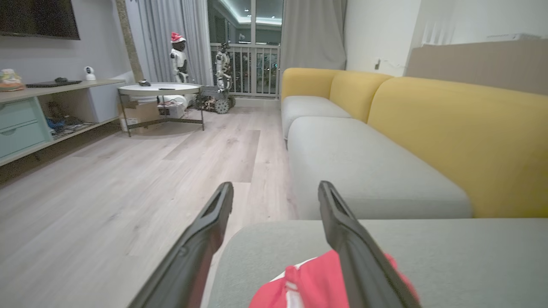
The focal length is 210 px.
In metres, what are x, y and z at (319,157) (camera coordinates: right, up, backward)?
(0.201, -0.017, -0.946)

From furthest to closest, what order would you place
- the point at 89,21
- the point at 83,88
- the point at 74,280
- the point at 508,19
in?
the point at 89,21
the point at 83,88
the point at 508,19
the point at 74,280

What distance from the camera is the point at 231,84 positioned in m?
3.514

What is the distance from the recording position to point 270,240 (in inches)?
19.58

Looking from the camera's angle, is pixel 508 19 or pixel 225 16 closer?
pixel 508 19

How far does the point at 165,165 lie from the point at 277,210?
0.952 meters

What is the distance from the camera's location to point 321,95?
276.2 centimetres

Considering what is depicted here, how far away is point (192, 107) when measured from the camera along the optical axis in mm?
3391

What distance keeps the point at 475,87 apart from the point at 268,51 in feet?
10.673

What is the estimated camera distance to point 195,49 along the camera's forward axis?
3.369 metres

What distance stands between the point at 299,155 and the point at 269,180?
36.9 cm

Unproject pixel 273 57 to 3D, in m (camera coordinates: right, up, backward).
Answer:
(-0.010, 1.650, -3.658)

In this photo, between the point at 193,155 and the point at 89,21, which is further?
the point at 89,21

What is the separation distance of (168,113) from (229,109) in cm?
96.7

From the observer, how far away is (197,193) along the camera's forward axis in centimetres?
126.0

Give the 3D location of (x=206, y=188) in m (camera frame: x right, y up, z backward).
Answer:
(-0.419, -0.214, -1.326)

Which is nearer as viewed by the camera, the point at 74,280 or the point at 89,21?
the point at 74,280

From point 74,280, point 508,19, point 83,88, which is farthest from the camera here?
point 83,88

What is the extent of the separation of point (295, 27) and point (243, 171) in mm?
2728

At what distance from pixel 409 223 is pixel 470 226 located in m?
0.158

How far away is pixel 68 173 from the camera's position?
143.0 cm

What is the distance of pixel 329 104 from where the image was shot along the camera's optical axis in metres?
2.147

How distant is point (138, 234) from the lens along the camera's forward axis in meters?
0.955
